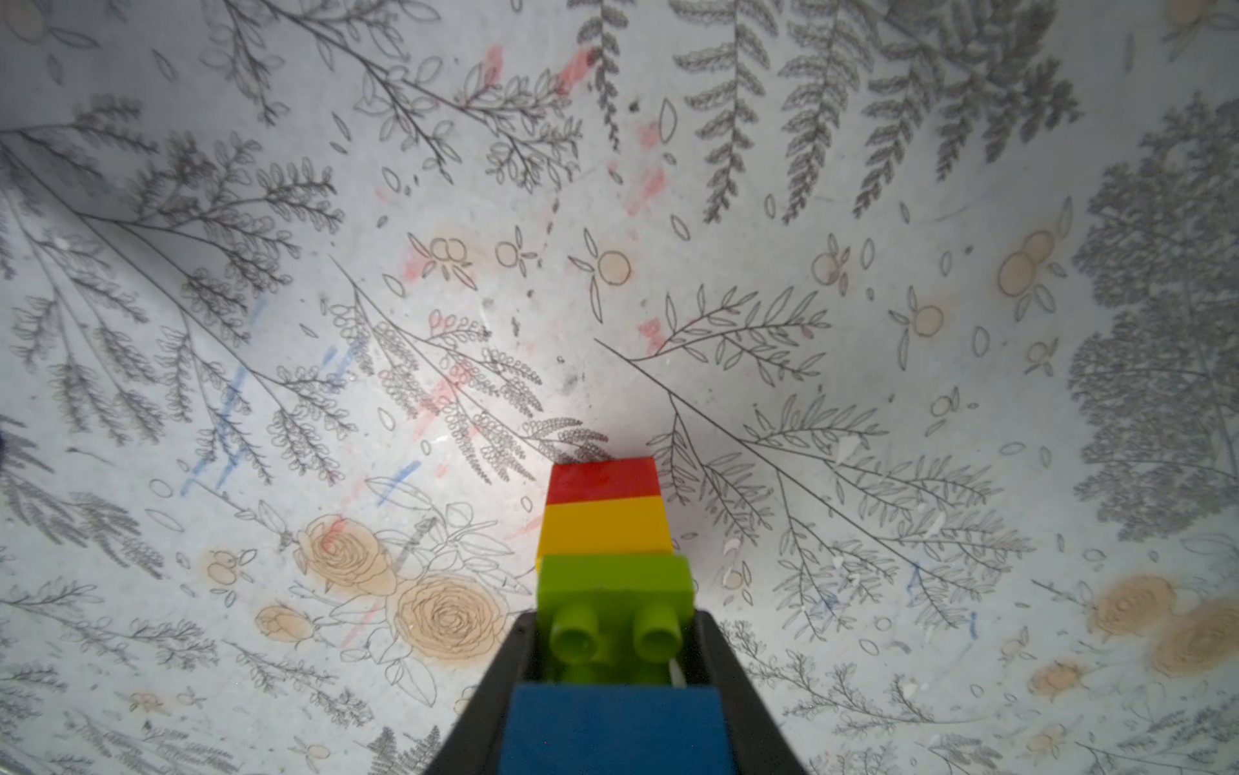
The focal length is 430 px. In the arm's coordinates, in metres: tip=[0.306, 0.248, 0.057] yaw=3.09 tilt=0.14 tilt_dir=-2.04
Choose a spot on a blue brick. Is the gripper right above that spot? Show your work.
Blue brick: at (614, 725)
Going straight down, the gripper lands at: (616, 634)
Gap right in the image ≈ -0.002 m
Gap up in the image ≈ 0.014 m, after correcting for the viewing angle (in raw pixels, the point is below the landing spot)
Image right, in the arm's axes = (cos(yaw), sin(yaw)) = (cos(3.09), sin(3.09)) = (-0.999, 0.052)
Image up, in the arm's axes = (-sin(yaw), cos(yaw)) = (-0.052, -0.999)
Move = gap right * image right + gap up * image up = -0.002 * (-0.999, 0.052) + 0.014 * (-0.052, -0.999) = (0.001, -0.014) m
Target = tip + move = (0.306, 0.248) + (0.001, -0.014) = (0.307, 0.234) m
Distance to move = sqrt(0.001^2 + (-0.014)^2) = 0.014 m
Lined up (within 0.02 m)? 0.014 < 0.02, so yes
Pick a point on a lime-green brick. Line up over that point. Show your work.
Lime-green brick: at (614, 580)
Going straight down, the gripper lands at: (616, 634)
Gap right in the image ≈ -0.001 m
Gap up in the image ≈ 0.016 m
Image right, in the arm's axes = (cos(yaw), sin(yaw)) = (cos(3.09), sin(3.09)) = (-0.999, 0.052)
Image up, in the arm's axes = (-sin(yaw), cos(yaw)) = (-0.052, -0.999)
Move = gap right * image right + gap up * image up = -0.001 * (-0.999, 0.052) + 0.016 * (-0.052, -0.999) = (0.000, -0.016) m
Target = tip + move = (0.306, 0.248) + (0.000, -0.016) = (0.306, 0.232) m
Distance to move = sqrt(0.000^2 + (-0.016)^2) = 0.016 m
Lined up before moving (within 0.02 m)? 0.016 < 0.02, so yes
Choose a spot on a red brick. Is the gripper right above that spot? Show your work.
Red brick: at (601, 480)
Going straight down, the gripper lands at: (616, 634)
Gap right in the image ≈ -0.002 m
Gap up in the image ≈ 0.015 m
Image right, in the arm's axes = (cos(yaw), sin(yaw)) = (cos(3.09), sin(3.09)) = (-0.999, 0.052)
Image up, in the arm's axes = (-sin(yaw), cos(yaw)) = (-0.052, -0.999)
Move = gap right * image right + gap up * image up = -0.002 * (-0.999, 0.052) + 0.015 * (-0.052, -0.999) = (0.001, -0.015) m
Target = tip + move = (0.306, 0.248) + (0.001, -0.015) = (0.307, 0.233) m
Distance to move = sqrt(0.001^2 + (-0.015)^2) = 0.015 m
Lined up (within 0.02 m)? 0.015 < 0.02, so yes
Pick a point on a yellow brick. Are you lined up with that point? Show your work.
Yellow brick: at (604, 530)
Going straight down, the gripper lands at: (616, 634)
Gap right in the image ≈ -0.002 m
Gap up in the image ≈ 0.014 m
Image right, in the arm's axes = (cos(yaw), sin(yaw)) = (cos(3.09), sin(3.09)) = (-0.999, 0.052)
Image up, in the arm's axes = (-sin(yaw), cos(yaw)) = (-0.052, -0.999)
Move = gap right * image right + gap up * image up = -0.002 * (-0.999, 0.052) + 0.014 * (-0.052, -0.999) = (0.001, -0.014) m
Target = tip + move = (0.306, 0.248) + (0.001, -0.014) = (0.307, 0.234) m
Distance to move = sqrt(0.001^2 + (-0.014)^2) = 0.014 m
Lined up (within 0.02 m)? 0.014 < 0.02, so yes
